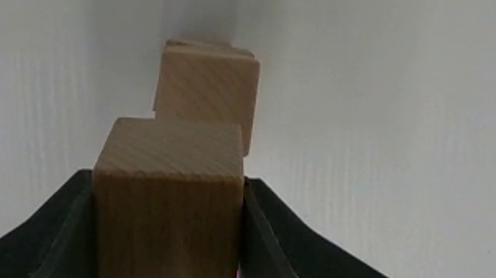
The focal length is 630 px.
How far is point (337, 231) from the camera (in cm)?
31.4
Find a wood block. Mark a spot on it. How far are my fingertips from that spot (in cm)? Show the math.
Where the fingertips would meet: at (163, 197), depth ≈ 14.9 cm
Wood block: at (169, 185), depth ≈ 12.4 cm
Ahead = object depth - fingertip depth = 12.4 - 14.9 = -2.5 cm
Right of the fingertips ≈ 0.2 cm
Down from the fingertips ≈ -0.6 cm
Distance = √(ahead² + right² + down²) = √((-2.5)² + 0.2² + (-0.6)²) = 2.6 cm
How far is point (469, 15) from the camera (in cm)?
29.6
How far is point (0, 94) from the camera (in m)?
0.308
